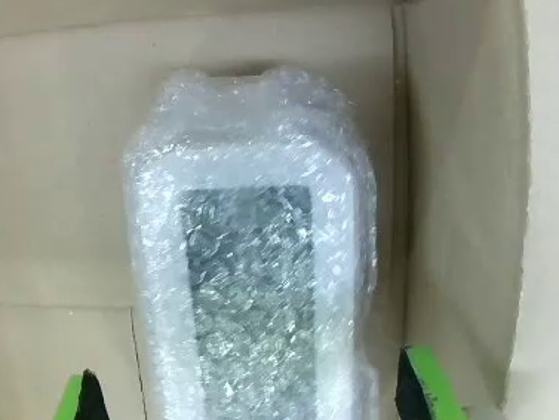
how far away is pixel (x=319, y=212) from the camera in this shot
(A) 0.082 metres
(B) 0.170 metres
B
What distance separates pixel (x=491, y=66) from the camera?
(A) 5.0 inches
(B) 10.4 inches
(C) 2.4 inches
A
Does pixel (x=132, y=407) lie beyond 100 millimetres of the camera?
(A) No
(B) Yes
B
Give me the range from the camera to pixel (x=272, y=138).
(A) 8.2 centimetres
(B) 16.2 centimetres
B
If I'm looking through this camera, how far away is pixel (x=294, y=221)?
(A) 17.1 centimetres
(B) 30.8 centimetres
A
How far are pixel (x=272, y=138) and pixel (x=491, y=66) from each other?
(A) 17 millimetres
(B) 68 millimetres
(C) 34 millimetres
B
